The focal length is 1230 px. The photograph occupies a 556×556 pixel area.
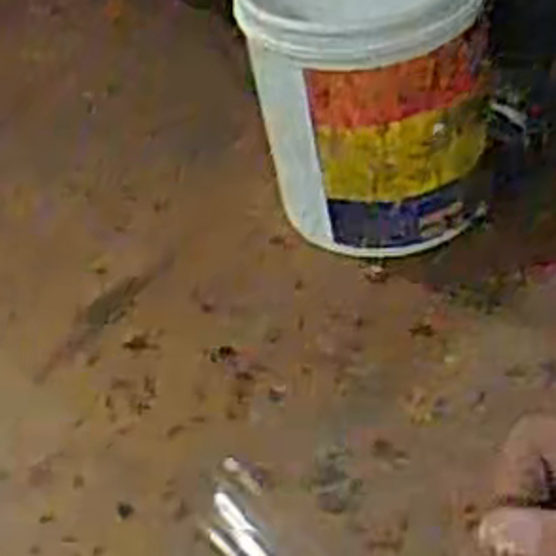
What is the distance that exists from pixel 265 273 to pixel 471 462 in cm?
14.1

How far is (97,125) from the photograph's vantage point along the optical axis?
67.7cm

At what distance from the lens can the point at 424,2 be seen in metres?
0.494

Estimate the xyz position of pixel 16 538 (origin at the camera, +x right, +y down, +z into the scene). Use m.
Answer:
(-0.101, 0.100, 0.484)

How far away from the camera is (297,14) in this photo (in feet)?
1.616

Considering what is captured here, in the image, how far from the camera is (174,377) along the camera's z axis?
0.532 meters

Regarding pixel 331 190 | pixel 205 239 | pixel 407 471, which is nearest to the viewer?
pixel 407 471

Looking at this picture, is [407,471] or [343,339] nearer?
[407,471]

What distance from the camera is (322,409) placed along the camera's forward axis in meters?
0.507

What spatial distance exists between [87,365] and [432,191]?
171 millimetres

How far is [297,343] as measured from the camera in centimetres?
53.5

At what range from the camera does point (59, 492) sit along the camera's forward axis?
498 mm

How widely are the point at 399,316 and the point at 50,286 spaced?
0.557ft

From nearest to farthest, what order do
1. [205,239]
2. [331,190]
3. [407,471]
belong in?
[407,471]
[331,190]
[205,239]

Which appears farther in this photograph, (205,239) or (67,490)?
(205,239)

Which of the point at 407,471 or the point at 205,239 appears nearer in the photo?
the point at 407,471

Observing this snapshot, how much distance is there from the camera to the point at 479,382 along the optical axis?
50.8 centimetres

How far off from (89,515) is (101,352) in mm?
89

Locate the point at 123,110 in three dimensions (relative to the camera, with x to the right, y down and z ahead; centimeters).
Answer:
(-8.7, -9.5, 69.2)

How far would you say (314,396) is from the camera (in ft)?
1.683

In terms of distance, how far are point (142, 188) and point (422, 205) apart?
0.536 feet

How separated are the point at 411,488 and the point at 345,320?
0.300 ft

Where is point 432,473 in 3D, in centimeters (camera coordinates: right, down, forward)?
(6.0, 7.5, 48.1)
